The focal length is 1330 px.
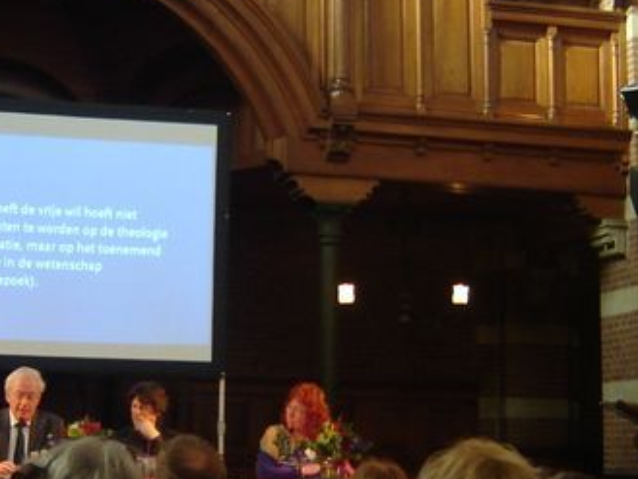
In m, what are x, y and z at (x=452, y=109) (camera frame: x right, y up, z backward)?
(1.10, 1.07, -11.12)

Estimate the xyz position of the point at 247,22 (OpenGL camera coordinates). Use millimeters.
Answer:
(-575, 1742, -10643)

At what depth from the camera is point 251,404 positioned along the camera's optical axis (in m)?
13.2

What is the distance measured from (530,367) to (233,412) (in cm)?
330

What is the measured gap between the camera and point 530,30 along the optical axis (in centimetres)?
1150

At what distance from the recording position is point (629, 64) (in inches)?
461

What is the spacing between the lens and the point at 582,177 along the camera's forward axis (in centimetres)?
1149

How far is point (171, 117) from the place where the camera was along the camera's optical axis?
364 inches

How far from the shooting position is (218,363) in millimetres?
9171

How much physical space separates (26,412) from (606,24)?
636cm

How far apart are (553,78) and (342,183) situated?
2.14 meters

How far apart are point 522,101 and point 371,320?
10.8ft

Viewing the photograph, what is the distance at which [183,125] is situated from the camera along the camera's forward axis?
9311mm

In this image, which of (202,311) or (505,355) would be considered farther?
(505,355)

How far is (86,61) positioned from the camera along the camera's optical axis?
12.4m

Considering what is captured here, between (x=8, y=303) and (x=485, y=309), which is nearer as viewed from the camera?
(x=8, y=303)

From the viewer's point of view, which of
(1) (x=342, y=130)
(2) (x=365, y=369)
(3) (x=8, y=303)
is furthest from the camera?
(2) (x=365, y=369)

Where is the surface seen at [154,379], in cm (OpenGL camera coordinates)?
(-159, -135, -1279)

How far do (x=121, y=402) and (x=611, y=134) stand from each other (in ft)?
16.4

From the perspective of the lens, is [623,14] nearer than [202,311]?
No

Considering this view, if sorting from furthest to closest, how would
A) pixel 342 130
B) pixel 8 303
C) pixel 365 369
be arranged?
pixel 365 369 → pixel 342 130 → pixel 8 303

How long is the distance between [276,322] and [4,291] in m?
4.92

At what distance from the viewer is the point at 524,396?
14.2m
